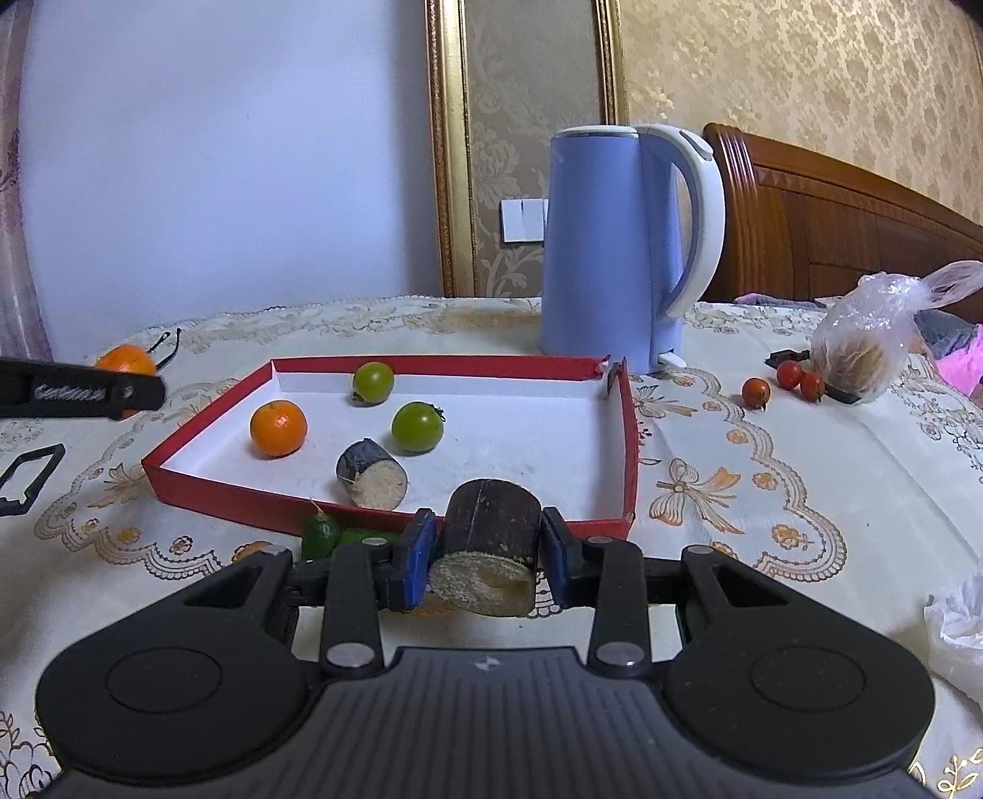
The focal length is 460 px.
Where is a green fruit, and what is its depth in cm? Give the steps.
Pixel: (373, 381)
Edge pixels: (373, 361), (373, 404)
Size in the image = 404 - 361 = 43 px
Actual size ≈ 3.5 cm
Distance from the camera = focal length · actual size / size in the image = 460 · 3.5 / 43 = 37.4 cm
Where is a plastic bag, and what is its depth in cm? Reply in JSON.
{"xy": [861, 342], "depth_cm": 30.1}
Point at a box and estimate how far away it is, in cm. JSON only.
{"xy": [551, 425], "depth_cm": 33.5}
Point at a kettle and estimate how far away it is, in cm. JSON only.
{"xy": [619, 289], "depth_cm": 38.6}
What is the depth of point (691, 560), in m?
0.083
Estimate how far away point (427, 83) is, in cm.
75.1
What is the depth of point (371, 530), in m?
0.211
